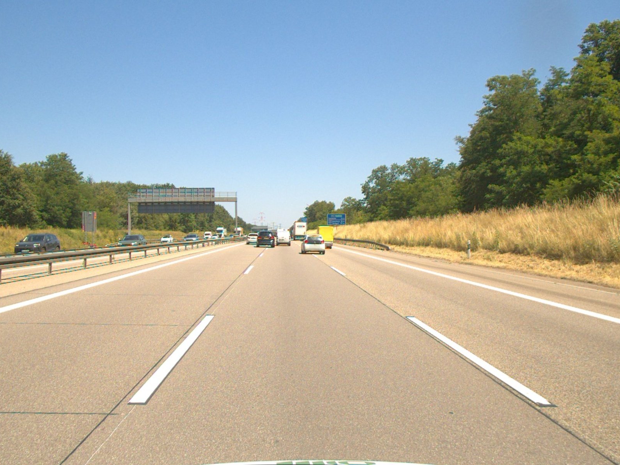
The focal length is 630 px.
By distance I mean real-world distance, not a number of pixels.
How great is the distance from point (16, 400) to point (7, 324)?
15.9ft

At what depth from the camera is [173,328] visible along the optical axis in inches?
384

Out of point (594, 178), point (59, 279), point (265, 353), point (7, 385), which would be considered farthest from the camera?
point (594, 178)

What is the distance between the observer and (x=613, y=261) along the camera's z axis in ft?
74.7

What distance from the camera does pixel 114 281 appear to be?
61.2 ft

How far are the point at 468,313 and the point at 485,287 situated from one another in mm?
6349

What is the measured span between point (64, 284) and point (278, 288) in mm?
6052

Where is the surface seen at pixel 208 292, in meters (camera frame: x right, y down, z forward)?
(-2.54, 1.44, 15.58)

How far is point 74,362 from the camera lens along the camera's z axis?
7.16m

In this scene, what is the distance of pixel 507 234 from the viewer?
3515 cm

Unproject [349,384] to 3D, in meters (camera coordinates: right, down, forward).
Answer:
(0.39, 1.45, 6.29)

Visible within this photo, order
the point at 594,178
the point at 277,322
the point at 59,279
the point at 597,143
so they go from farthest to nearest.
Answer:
the point at 597,143, the point at 594,178, the point at 59,279, the point at 277,322

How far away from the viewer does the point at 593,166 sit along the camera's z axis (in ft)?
152

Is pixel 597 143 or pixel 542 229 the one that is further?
pixel 597 143

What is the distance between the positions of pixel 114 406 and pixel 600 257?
23085 mm

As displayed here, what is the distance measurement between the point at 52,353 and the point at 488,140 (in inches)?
2478

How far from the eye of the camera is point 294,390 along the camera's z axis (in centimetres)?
612

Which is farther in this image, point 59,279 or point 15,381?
point 59,279

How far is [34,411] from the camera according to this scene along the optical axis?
515 centimetres

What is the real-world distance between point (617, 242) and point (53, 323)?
20.5 meters

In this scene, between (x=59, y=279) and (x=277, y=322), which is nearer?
(x=277, y=322)

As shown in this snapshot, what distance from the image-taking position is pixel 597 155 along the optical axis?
155 feet

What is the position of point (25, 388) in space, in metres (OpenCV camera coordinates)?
(-2.75, 1.43, 5.98)
